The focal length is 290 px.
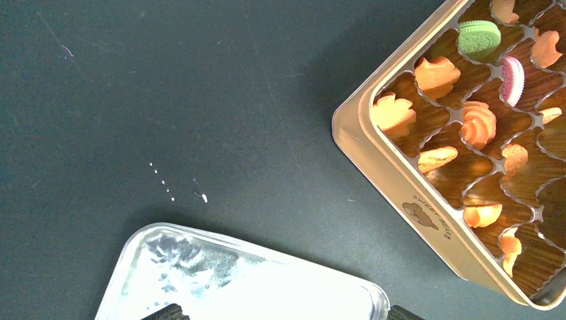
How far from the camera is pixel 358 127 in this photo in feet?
0.565

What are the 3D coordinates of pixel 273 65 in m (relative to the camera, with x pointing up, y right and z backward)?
(0.070, -0.009, -0.209)

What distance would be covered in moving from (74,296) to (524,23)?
1.190 ft

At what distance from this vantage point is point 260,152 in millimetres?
203

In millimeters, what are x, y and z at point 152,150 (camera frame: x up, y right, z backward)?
(8, -87, -188)

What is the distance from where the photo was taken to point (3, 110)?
0.172 meters

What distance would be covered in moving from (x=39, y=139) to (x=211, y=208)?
0.112 meters

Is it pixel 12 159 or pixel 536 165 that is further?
pixel 536 165

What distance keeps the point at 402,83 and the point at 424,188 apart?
0.219 ft

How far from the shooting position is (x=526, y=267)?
20.1 cm

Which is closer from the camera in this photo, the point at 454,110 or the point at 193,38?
the point at 454,110

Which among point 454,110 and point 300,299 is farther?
point 300,299

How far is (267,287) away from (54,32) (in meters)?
0.213

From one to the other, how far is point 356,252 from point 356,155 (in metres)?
0.072

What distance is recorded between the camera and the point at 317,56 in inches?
8.52

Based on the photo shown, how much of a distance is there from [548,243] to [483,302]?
73mm

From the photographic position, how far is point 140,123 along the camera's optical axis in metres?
0.188

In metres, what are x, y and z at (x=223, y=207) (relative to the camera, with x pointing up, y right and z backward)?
(-0.031, -0.042, -0.196)

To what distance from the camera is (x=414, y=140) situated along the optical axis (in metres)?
0.186

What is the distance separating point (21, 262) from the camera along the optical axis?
170mm

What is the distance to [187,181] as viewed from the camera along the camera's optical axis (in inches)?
7.55
